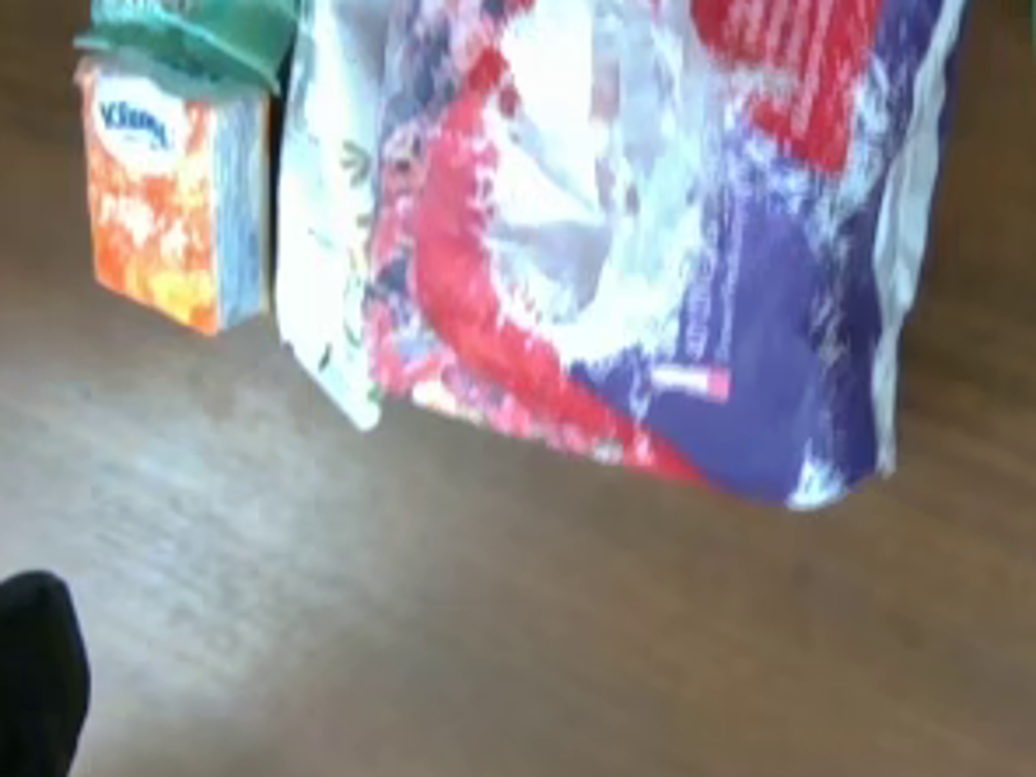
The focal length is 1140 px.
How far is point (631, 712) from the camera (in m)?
0.313
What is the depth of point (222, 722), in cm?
37.8
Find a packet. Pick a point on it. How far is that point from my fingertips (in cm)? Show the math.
Where the fingertips would meet: at (638, 641), depth ≈ 9.5 cm
Packet: at (670, 50), depth ≈ 22.3 cm
Forward = object depth − fingertip depth = 22.3 − 9.5 = 12.8 cm
Right of the fingertips ≈ 0.6 cm
Down from the fingertips ≈ -6.9 cm
Total distance = √(forward² + right² + down²) = √(12.8² + 0.6² + (-6.9)²) = 14.6 cm
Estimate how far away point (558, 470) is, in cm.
31.6
